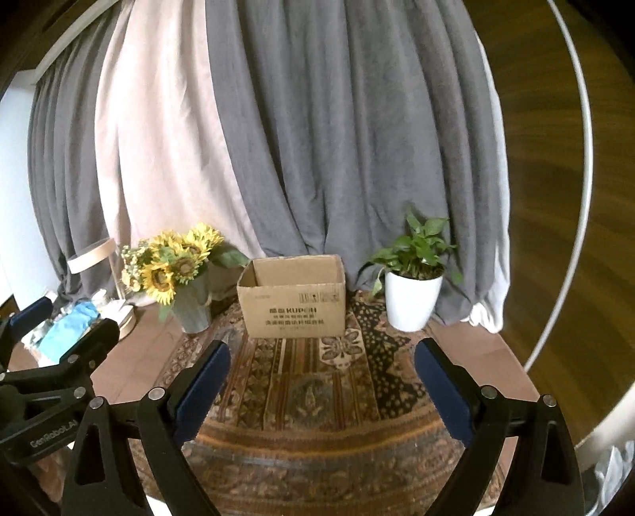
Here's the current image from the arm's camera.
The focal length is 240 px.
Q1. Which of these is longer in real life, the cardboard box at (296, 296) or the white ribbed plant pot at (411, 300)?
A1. cardboard box

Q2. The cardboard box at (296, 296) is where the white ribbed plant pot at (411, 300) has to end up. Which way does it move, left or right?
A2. left

